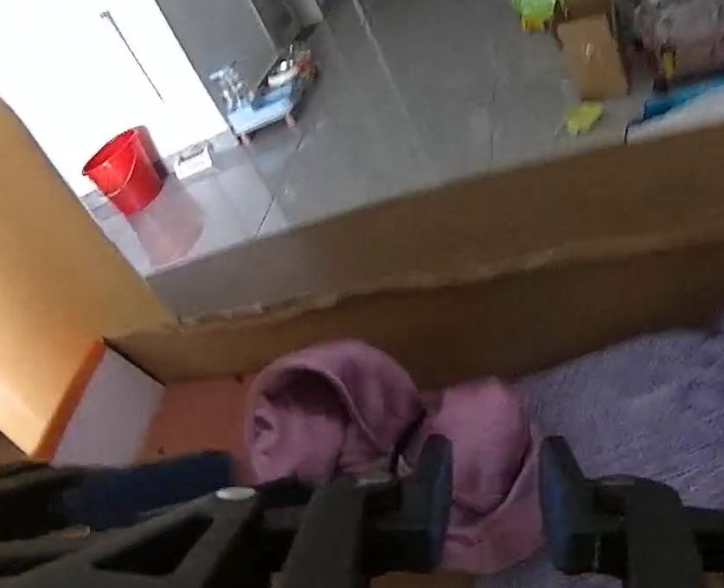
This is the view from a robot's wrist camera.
> Depth to the point at (x=534, y=280), please. (Unit: inches) A rough figure will do. Spell it out.
eight inches
> Depth to the point at (x=36, y=384), please. (Unit: inches) A rough figure will do. Spell it out.
thirteen inches
> Depth to the point at (x=224, y=80), please. (Unit: inches) A rough figure will do. Spell it out.
one hundred six inches
> Depth to the point at (x=562, y=418), please. (Unit: inches) A rough figure will do. Spell it out.
seven inches
> Depth to the point at (x=613, y=436), please. (Unit: inches) A rough figure will do. Spell it out.
seven inches
> Depth to the point at (x=95, y=326), please. (Unit: inches) A rough figure will do. Spell it out.
thirteen inches
> Find the depth of the point at (x=40, y=513). (Unit: inches) A rough figure will do. Spell it out.
seven inches
> How long would a straight line from the point at (x=613, y=436) to the point at (x=40, y=513) be, in inches? A rough figure will do. Spell it out.
seven inches
